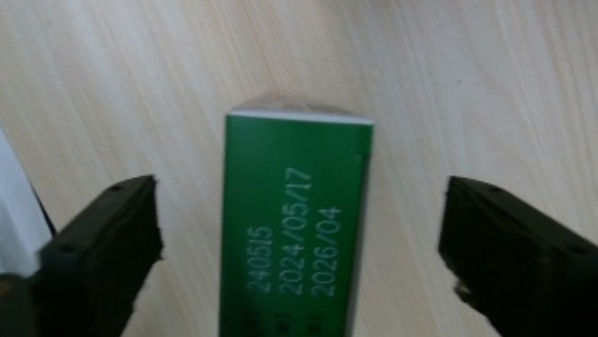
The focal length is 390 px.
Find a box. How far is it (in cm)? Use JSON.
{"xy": [296, 142], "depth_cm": 8.9}
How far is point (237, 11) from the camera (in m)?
0.199
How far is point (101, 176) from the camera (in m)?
0.217
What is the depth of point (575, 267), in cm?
6.3
